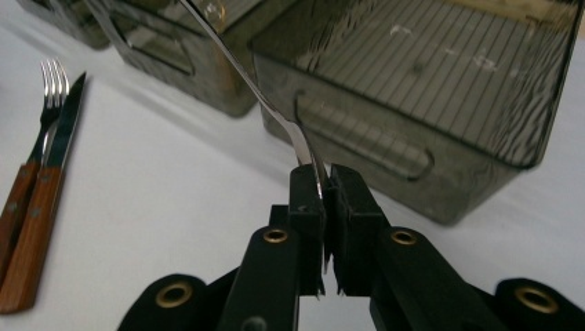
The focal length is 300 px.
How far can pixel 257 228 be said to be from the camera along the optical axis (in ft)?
0.64

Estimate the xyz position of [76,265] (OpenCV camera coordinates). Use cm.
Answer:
(-13.6, 6.3, 18.8)

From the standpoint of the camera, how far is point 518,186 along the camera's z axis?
0.20 metres

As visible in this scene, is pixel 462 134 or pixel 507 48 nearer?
pixel 462 134

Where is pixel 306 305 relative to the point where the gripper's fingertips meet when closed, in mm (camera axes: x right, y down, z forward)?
(0, 73, 57)

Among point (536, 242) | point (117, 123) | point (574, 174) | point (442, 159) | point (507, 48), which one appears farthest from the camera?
point (507, 48)

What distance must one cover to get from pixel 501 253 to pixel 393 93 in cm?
13.9

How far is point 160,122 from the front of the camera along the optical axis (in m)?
0.25

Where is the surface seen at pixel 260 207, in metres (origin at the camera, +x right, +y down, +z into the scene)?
(-0.021, 0.028, 0.201)

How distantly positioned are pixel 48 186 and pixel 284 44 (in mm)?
192

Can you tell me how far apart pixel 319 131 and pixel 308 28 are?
0.09m

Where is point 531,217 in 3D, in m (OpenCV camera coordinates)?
(0.151, 0.033, 0.187)

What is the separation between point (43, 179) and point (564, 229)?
345mm

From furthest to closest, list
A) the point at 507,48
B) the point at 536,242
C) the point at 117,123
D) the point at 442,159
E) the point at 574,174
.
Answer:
the point at 507,48, the point at 117,123, the point at 574,174, the point at 536,242, the point at 442,159

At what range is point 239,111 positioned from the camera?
0.24m

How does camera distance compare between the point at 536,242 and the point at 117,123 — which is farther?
the point at 117,123

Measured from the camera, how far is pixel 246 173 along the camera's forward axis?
0.709 ft

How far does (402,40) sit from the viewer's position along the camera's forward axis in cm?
28.3

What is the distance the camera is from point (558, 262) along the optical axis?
172 millimetres

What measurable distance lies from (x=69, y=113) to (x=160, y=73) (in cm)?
8.2

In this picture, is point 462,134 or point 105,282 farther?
point 462,134

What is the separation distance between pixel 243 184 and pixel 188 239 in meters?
0.05

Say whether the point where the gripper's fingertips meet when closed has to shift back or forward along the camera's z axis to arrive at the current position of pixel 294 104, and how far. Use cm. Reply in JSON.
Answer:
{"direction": "forward", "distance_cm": 7.0}

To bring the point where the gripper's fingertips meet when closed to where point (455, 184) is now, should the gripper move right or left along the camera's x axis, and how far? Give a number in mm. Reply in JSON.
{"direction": "right", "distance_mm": 75}

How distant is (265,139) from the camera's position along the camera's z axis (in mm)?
231

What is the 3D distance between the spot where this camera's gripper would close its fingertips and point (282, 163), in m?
0.11

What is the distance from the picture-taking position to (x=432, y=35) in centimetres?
28.5
